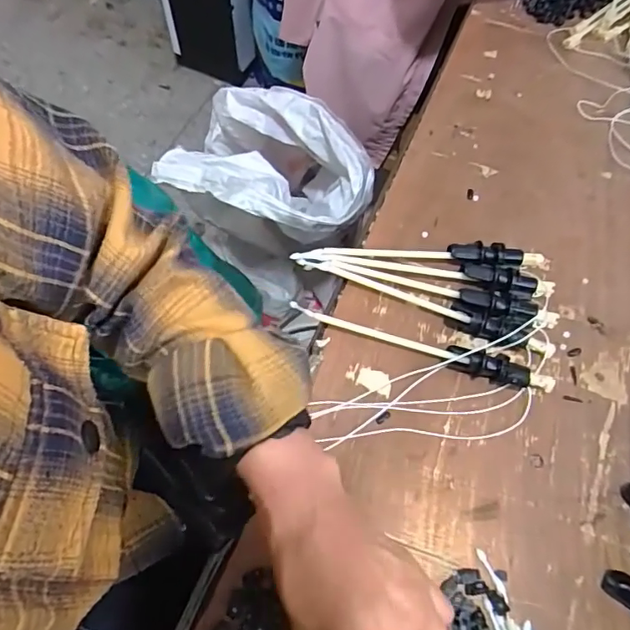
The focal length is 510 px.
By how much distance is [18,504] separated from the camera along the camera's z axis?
0.190m

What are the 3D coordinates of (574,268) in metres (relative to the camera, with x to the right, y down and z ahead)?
(0.245, -0.044, 0.481)

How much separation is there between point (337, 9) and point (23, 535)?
83.6cm

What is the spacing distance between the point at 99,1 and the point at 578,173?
1.764m

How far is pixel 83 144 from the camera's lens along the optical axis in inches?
11.02

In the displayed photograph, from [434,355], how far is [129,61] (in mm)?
1585

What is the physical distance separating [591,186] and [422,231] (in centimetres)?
19.2

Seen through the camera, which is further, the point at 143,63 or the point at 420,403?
the point at 143,63

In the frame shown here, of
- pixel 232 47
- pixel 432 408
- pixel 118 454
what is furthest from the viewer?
pixel 232 47

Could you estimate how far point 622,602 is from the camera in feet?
1.127

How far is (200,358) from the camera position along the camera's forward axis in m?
0.274

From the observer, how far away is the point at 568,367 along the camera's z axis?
1.416 feet

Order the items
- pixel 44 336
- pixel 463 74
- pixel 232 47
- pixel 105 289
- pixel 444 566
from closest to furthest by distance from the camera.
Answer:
pixel 44 336 → pixel 105 289 → pixel 444 566 → pixel 463 74 → pixel 232 47

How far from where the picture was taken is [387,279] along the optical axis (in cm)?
44.9

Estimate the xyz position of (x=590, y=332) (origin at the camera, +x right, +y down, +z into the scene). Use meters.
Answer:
(0.243, 0.015, 0.450)

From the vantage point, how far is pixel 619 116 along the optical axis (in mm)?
581

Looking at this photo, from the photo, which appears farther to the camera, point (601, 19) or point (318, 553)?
point (601, 19)

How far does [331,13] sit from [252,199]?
403mm

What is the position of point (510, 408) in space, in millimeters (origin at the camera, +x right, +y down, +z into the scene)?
(158, 76, 410)

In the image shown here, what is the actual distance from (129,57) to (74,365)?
5.362 feet

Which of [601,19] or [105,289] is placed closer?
[105,289]

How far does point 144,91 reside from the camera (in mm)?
1560

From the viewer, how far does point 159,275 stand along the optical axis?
0.916ft
